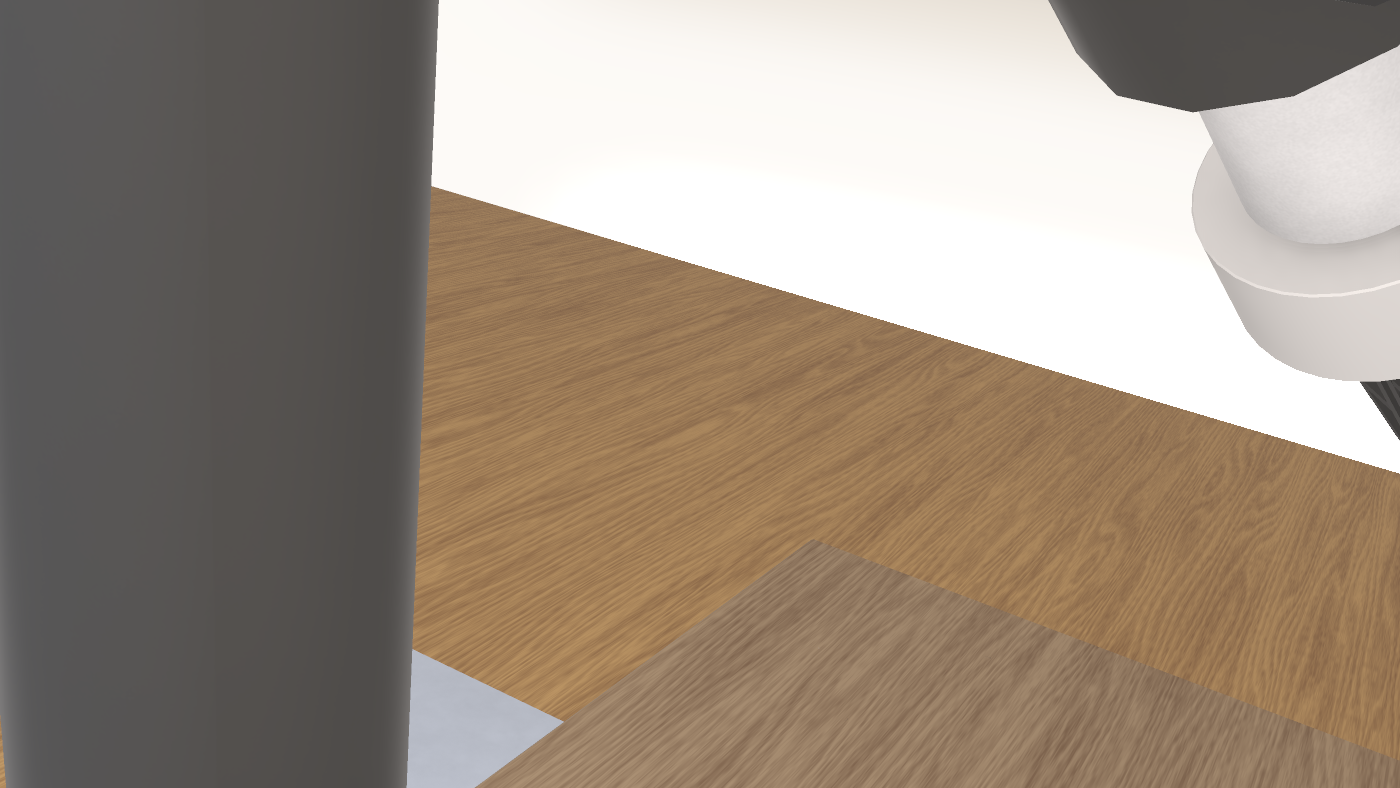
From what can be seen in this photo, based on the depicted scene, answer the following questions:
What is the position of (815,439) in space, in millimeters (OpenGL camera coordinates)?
(297, -117, -3535)

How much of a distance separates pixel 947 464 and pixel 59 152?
3.394 meters

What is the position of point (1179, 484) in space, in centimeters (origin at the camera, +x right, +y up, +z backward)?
(127.5, -24.1, -366.0)

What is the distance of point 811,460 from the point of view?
133.49 inches

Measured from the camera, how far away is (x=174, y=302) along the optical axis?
8.62 inches

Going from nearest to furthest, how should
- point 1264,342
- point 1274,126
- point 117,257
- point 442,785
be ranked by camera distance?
point 117,257 < point 1274,126 < point 1264,342 < point 442,785

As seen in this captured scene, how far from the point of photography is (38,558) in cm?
23.9

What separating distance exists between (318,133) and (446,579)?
7.791 feet

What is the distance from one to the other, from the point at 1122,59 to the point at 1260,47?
0.087 feet

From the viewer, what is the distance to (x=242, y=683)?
24.7cm

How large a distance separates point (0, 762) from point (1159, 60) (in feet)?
6.508

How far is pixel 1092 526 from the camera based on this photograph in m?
3.281

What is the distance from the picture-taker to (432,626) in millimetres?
2364

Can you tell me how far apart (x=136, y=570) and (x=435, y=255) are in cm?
446.9

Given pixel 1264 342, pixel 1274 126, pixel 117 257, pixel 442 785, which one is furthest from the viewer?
pixel 442 785

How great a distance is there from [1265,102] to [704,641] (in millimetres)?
539

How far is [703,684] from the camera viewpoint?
718 millimetres

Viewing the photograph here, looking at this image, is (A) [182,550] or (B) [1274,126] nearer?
(A) [182,550]

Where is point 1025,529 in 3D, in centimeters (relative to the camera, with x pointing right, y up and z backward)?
(75.6, -31.5, -319.7)

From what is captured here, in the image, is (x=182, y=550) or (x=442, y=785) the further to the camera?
(x=442, y=785)

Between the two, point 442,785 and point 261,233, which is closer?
point 261,233

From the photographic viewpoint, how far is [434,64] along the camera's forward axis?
0.810 ft

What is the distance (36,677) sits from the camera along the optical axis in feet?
0.815
